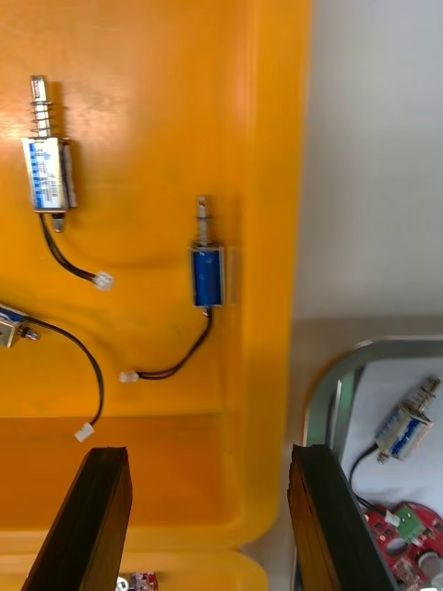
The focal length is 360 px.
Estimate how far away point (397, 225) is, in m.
0.177
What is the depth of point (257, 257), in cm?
11.2
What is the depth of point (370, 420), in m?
0.218
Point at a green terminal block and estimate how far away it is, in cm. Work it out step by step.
Position in the image: (410, 526)
Edges: (398, 533), (416, 514)
Span in pixels = sqrt((416 - 398)^2 + (533 - 514)^2) = 26 px
Actual span ≈ 1.7 cm
Depth = focal length * actual span / span in pixels = 360 * 1.7 / 26 = 23.5 cm
